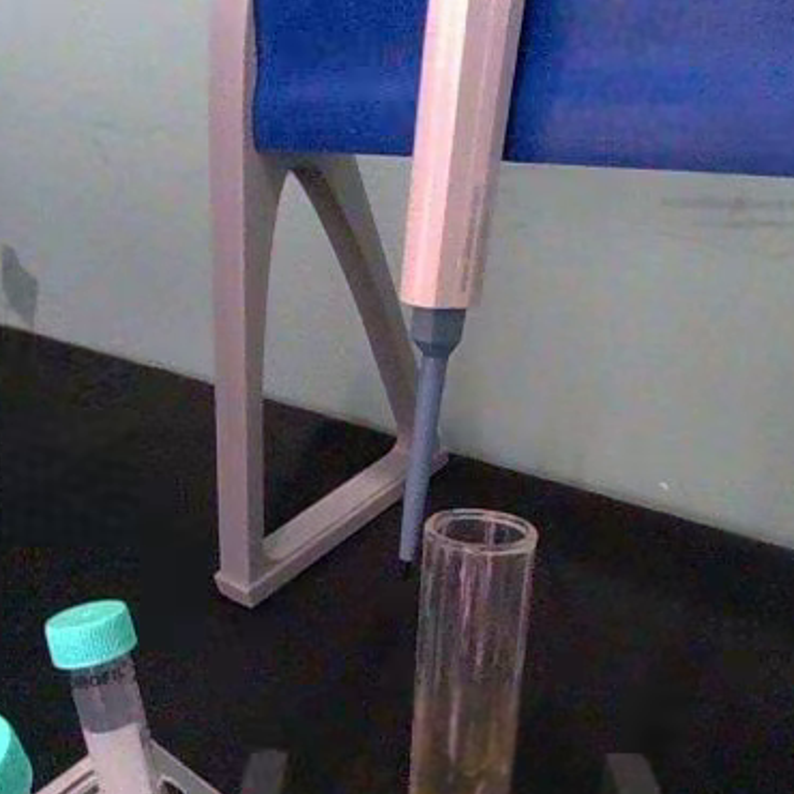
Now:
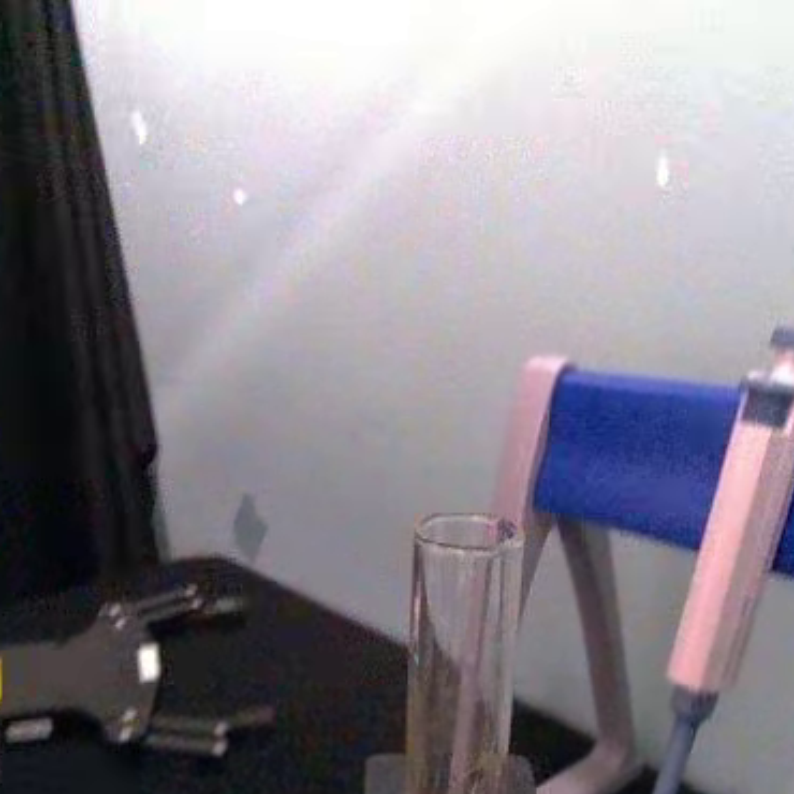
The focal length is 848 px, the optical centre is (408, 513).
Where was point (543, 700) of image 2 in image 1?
[344, 408]
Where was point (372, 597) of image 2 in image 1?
[159, 334]
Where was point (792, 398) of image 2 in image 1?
out of view
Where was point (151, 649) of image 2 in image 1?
out of view
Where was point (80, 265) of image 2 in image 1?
out of view
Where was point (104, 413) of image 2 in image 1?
out of view
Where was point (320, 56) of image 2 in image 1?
out of view
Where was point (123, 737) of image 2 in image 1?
out of view
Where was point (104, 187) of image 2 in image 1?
out of view
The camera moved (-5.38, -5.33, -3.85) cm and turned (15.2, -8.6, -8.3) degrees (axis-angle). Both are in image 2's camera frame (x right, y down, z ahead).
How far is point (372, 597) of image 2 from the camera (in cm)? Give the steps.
In image 1: (159, 334)
Lens distortion: small
With the camera's turn undone = (159, 334) rotated by (-15.2, 8.6, 8.3) degrees = (308, 540)
Parallax in x = 308 - 372 = -64 px
Pixels from centre = 308 - 408 = -100 px
Depth = (focal length * move right - pixels from centre * move ahead) / parallax = (848 * (-5.38) - (-100) * (-3.85)) / (-64) = (-4562.24 - 385) / (-64) = -4947.24 / (-64) = 77.3 cm
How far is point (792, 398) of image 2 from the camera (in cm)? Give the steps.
In image 1: out of view, so can't triangulate
Depth ≈ 29.2 cm
